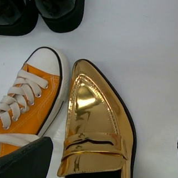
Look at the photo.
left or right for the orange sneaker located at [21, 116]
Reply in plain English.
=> Left.
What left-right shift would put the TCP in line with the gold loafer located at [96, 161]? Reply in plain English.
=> It's 2.5 cm to the left.
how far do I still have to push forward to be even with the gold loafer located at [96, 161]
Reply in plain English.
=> Looks like 4.3 cm.
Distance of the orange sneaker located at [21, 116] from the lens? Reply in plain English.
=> 32.8 cm from the camera.
